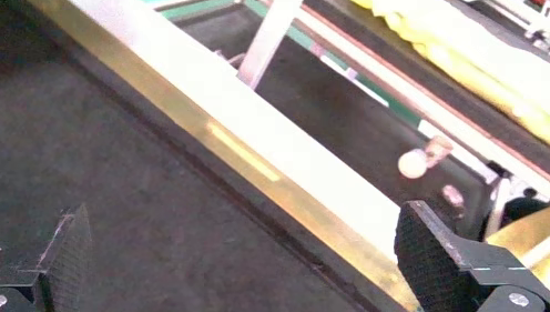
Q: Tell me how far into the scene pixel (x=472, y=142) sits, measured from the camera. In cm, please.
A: 91.7 cm
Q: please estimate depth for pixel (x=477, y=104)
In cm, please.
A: 90.3 cm
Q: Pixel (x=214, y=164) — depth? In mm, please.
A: 408 mm
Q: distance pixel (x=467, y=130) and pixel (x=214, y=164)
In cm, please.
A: 64.2 cm
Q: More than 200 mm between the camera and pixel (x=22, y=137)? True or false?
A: true
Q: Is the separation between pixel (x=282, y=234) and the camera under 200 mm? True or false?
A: false
